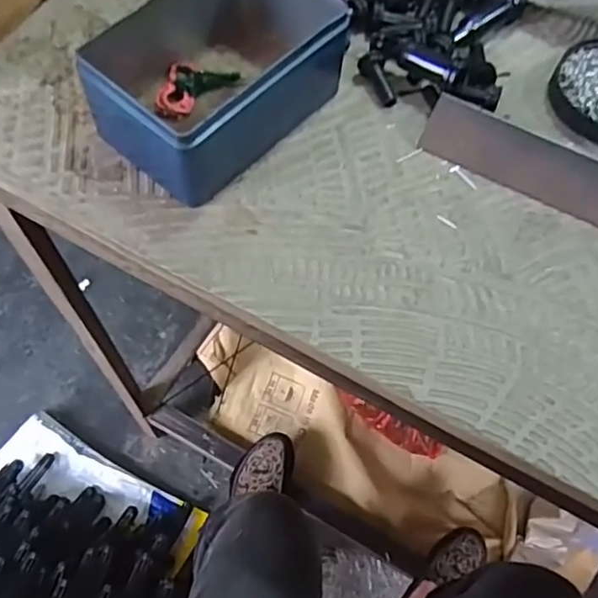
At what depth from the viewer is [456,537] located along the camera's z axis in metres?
0.89

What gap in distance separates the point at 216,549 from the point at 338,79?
1.276ft

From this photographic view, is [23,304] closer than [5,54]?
No

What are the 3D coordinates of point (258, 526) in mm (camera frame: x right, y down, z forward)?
(-35, 197, 514)

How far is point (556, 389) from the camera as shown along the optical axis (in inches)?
13.48

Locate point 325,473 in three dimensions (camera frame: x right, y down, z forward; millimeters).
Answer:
(43, 292, 996)

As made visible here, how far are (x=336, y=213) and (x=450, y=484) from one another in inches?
30.78

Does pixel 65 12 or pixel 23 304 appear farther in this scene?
pixel 23 304

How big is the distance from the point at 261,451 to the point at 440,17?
0.66 metres

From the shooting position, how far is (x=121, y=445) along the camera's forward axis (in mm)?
1121

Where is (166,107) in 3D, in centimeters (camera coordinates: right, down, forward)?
(-8.8, -12.5, 41.4)

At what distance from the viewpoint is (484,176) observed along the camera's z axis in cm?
41.4

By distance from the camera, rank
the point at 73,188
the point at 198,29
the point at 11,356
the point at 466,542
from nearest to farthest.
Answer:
the point at 73,188 → the point at 198,29 → the point at 466,542 → the point at 11,356

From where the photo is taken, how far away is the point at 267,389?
3.443ft

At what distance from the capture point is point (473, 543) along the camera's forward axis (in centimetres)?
88.7

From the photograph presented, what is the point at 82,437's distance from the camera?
112.7 centimetres

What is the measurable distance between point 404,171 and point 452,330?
0.12 m

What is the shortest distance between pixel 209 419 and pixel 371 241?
728 millimetres

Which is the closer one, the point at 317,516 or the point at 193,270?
the point at 193,270

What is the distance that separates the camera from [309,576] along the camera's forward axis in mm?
515

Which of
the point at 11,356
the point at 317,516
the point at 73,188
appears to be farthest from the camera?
the point at 11,356

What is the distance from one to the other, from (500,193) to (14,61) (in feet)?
1.12

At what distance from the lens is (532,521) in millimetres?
994
